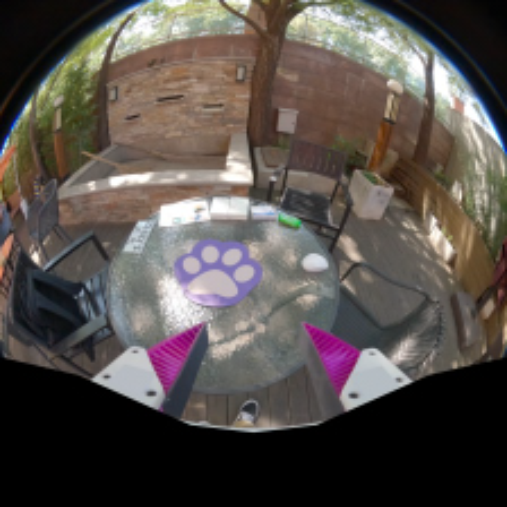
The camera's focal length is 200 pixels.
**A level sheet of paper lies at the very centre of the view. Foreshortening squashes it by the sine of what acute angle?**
46°

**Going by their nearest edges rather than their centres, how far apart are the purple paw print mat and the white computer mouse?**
13.6 cm

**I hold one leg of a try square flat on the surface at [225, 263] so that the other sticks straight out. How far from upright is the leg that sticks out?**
3°

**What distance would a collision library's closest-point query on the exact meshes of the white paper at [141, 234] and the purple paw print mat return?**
14.1 cm

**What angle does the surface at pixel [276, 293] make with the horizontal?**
0°

